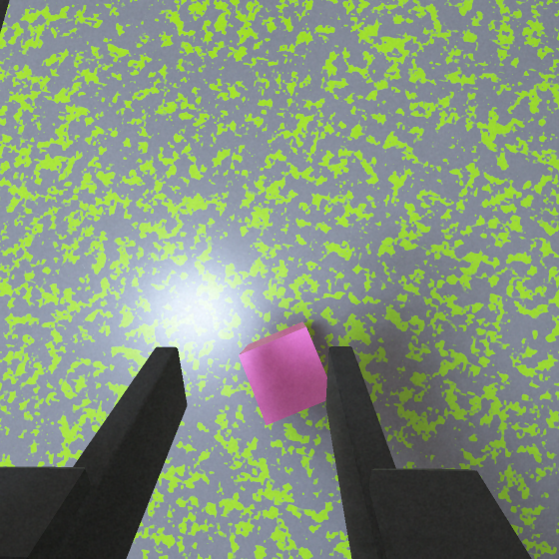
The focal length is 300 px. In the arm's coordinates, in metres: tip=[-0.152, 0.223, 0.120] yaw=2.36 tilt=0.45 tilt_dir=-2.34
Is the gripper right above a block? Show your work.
Block: at (284, 372)
Spot straight below the gripper: (267, 345)
Error right in the image ≈ 0.010 m
Error up in the image ≈ -0.014 m
Image right, in the arm's axes = (cos(yaw), sin(yaw)) = (cos(2.36), sin(2.36)) = (-0.710, 0.704)
Image up, in the arm's axes = (-sin(yaw), cos(yaw)) = (-0.704, -0.710)
Move = error right * image right + error up * image up = 0.010 * (-0.710, 0.704) + (-0.014) * (-0.704, -0.710) = (0.003, 0.017) m
New position = tip + move = (-0.152, 0.223) + (0.003, 0.017) = (-0.149, 0.240) m
Distance to move = sqrt(0.003^2 + 0.017^2) = 0.017 m
Lined up (within 0.02 m)? 0.017 < 0.02, so yes
